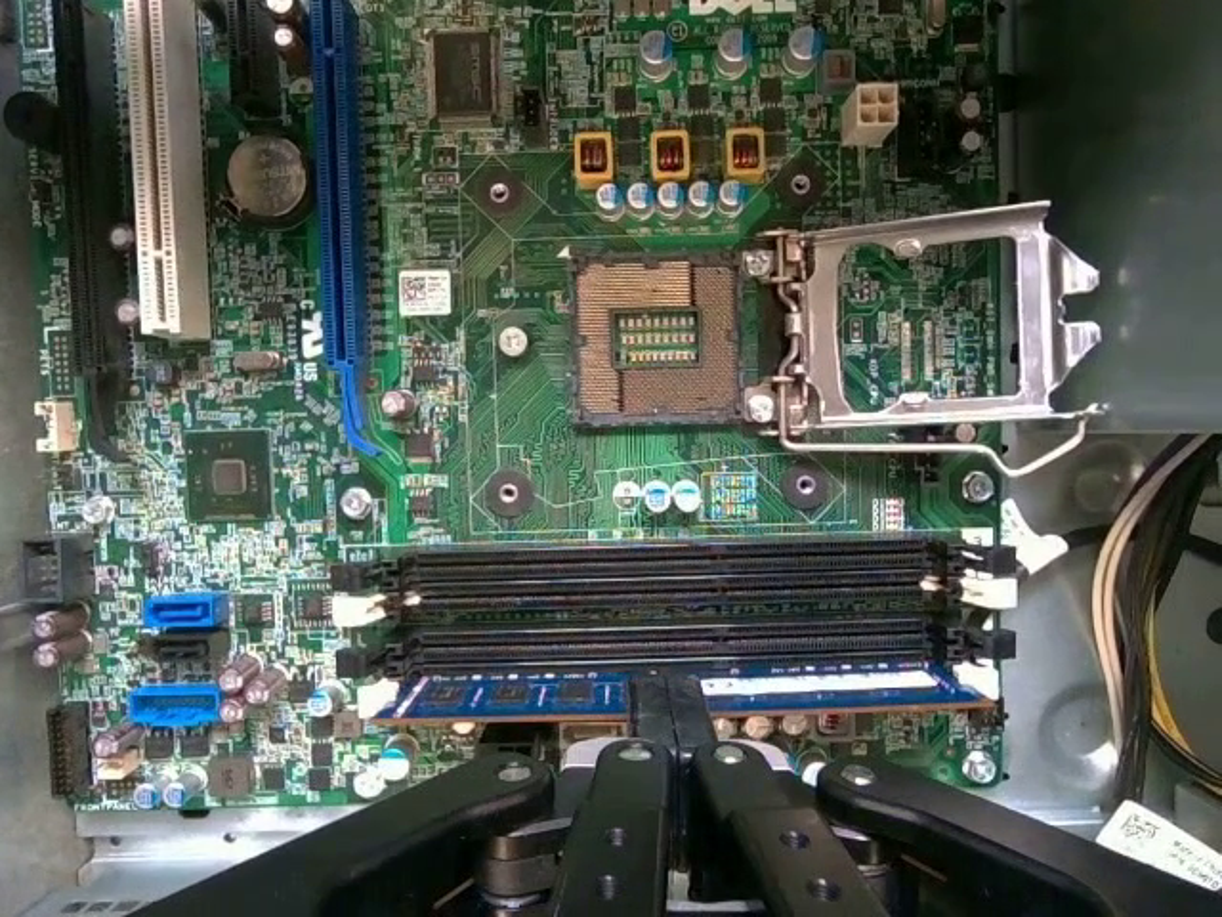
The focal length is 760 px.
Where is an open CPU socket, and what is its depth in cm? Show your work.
Location: (659, 344)
Edges: (575, 341), (736, 341)
Span in pixels = 736 − 575 = 161 px
True span ≈ 4.0 cm
Distance = focal length × true span / span in pixels = 760 × 4.0 / 161 = 18.9 cm
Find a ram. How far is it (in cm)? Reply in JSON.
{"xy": [841, 690], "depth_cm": 17.2}
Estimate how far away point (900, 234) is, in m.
0.177
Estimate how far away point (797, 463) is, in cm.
19.1
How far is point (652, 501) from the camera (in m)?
0.191
